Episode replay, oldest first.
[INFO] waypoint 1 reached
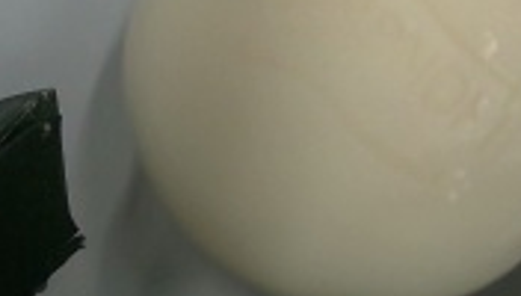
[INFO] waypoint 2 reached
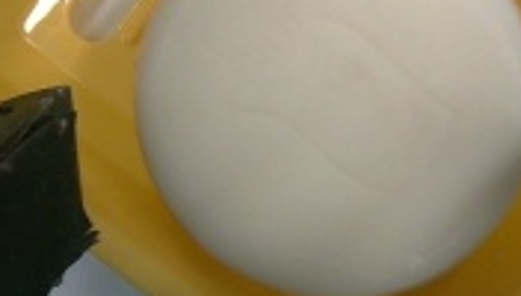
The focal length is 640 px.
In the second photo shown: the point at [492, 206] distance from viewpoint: 10cm
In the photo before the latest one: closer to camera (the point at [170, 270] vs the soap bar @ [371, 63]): the soap bar @ [371, 63]
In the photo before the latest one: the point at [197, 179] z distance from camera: 8cm
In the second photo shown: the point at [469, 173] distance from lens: 10cm
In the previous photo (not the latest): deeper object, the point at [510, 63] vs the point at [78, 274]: the point at [78, 274]
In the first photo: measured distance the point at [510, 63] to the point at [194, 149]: 4cm
